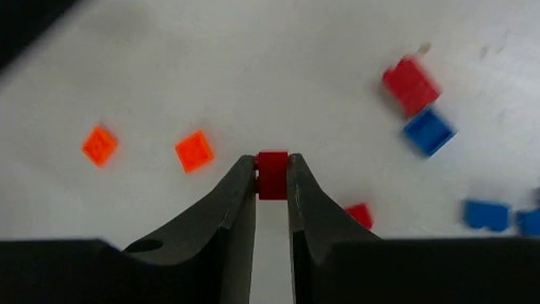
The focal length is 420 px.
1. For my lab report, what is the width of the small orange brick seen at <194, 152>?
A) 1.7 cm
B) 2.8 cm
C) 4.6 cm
A
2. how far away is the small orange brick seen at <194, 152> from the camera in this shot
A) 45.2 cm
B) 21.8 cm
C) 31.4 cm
B
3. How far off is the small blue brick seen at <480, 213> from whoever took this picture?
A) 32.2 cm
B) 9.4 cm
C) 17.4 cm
C
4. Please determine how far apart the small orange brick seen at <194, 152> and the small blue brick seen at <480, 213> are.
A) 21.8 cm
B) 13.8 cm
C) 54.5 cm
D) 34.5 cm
B
